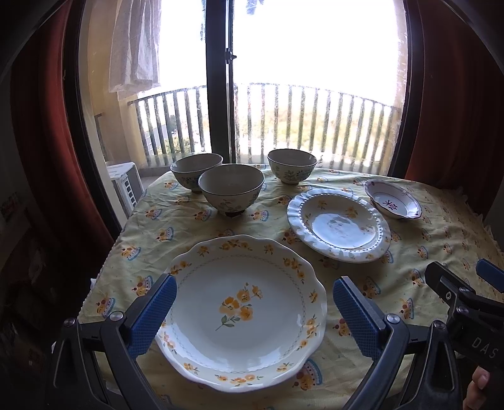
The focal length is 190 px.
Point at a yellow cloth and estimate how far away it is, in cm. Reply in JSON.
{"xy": [130, 264], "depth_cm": 27.8}
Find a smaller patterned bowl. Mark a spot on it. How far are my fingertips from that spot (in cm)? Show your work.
Where the fingertips would meet: at (253, 271), depth: about 13.1 cm
Smaller patterned bowl: at (298, 168), depth: about 41.6 cm
Ahead = object depth - fingertip depth = 41.6 - 13.1 = 28.5 cm
Right of the fingertips: about 10.0 cm
Down from the fingertips: about -15.1 cm
Straight-line distance = sqrt(ahead^2 + right^2 + down^2) = sqrt(28.5^2 + 10.0^2 + (-15.1)^2) = 33.8 cm
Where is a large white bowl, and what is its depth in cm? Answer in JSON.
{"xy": [231, 187], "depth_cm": 40.5}
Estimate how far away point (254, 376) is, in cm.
14.9
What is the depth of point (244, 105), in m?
0.645
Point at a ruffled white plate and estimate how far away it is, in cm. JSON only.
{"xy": [333, 221], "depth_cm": 36.7}
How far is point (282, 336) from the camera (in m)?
0.198
